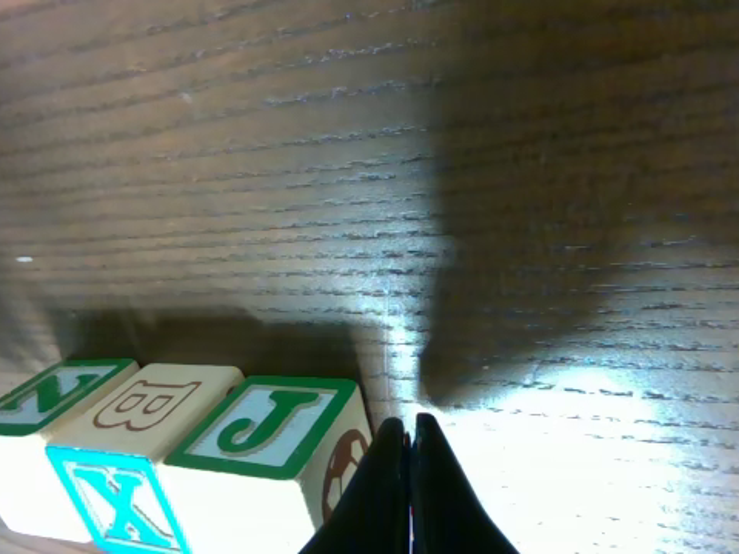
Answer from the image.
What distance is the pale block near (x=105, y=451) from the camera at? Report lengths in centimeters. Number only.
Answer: 9.3
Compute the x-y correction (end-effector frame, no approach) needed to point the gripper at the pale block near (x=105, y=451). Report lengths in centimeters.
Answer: 5.5 to the left and 0.2 up
